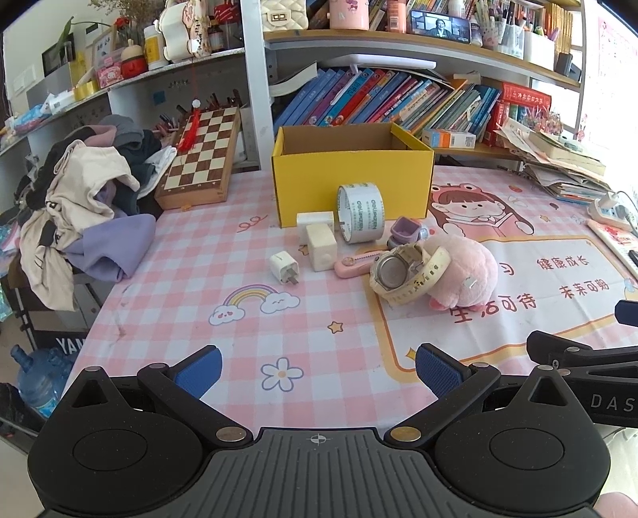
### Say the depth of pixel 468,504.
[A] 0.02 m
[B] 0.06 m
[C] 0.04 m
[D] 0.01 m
[C] 0.04 m

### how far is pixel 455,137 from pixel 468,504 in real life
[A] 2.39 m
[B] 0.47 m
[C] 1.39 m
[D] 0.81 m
[D] 0.81 m

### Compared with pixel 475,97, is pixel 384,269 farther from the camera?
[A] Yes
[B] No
[B] No

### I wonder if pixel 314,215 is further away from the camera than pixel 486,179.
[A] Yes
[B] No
[B] No

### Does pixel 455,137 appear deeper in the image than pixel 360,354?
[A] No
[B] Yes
[B] Yes

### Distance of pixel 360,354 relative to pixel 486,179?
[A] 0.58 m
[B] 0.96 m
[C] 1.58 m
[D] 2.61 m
[A] 0.58 m

